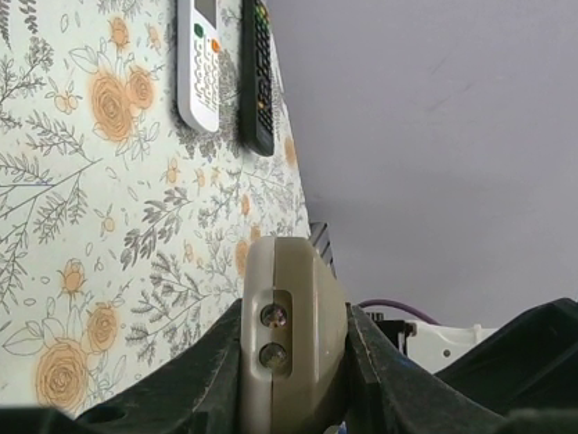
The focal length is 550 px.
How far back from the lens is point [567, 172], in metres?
~0.695 metres
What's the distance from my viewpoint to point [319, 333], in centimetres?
~10.4 centimetres
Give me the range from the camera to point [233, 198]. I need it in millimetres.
~527 millimetres
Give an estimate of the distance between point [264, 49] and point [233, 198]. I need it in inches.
~7.0 inches
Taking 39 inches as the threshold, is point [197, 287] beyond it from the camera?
No
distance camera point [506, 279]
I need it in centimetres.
~76.7 centimetres
